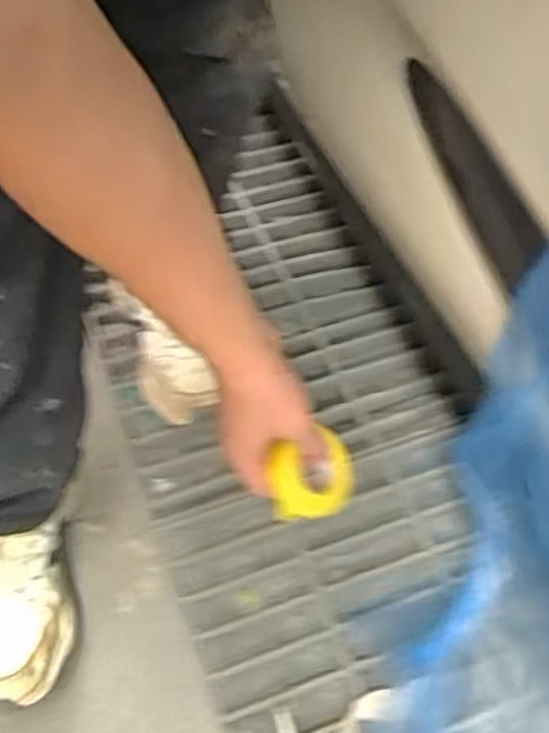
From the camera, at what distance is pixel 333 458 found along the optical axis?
2.018 ft

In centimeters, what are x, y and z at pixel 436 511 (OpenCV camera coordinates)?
(16.8, 15.0, 79.1)

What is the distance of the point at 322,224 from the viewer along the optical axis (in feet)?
3.426

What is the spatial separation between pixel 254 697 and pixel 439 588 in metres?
0.210

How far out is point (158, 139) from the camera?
0.412 metres

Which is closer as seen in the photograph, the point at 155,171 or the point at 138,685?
the point at 155,171

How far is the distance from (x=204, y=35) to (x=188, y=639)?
1.745 feet

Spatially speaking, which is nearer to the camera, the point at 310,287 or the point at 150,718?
the point at 150,718

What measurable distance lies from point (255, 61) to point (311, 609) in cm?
51.8

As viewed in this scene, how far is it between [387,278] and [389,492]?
33.9cm

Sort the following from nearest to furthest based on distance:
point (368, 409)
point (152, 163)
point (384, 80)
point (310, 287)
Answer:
point (152, 163), point (384, 80), point (368, 409), point (310, 287)

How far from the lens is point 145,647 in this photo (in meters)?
0.706

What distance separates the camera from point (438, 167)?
57.8 cm

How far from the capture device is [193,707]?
68.2cm

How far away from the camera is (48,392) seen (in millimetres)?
615

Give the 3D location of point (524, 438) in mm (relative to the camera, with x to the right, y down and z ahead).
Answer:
(182, 52, 557)

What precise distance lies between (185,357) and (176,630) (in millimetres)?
270

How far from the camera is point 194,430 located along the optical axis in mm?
859

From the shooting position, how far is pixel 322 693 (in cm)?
70.1

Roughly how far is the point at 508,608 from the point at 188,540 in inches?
12.31

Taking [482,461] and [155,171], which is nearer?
[155,171]

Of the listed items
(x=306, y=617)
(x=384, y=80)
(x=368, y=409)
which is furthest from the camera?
(x=368, y=409)

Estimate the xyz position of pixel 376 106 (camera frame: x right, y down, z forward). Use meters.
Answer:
(0.085, -0.214, 0.638)
